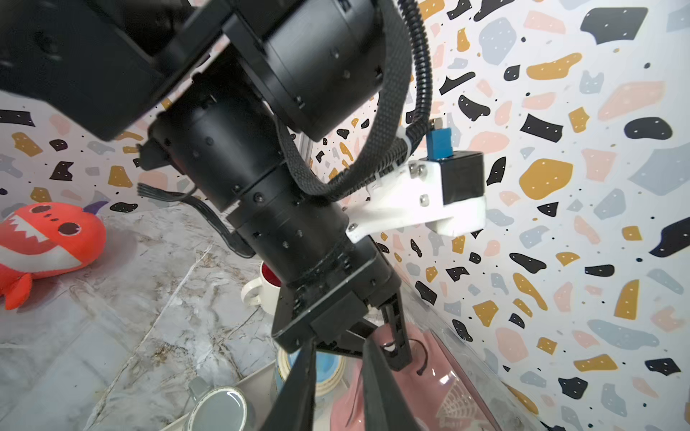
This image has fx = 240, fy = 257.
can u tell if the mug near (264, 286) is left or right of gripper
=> Left for the mug near (264, 286).
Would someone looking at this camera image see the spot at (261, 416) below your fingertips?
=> Yes.
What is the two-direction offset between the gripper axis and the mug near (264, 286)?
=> You'd move 5.0 inches left and 7.6 inches down.
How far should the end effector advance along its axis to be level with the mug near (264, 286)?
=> Around 9.7 inches forward.
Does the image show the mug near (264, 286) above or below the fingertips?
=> In the image, the mug near (264, 286) is above the fingertips.
